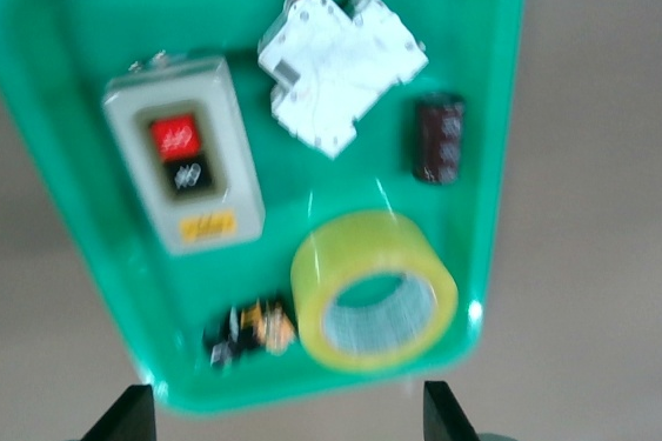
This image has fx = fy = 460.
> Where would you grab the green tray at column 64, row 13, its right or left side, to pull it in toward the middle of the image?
right
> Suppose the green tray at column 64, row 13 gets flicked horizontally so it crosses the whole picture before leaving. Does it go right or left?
right
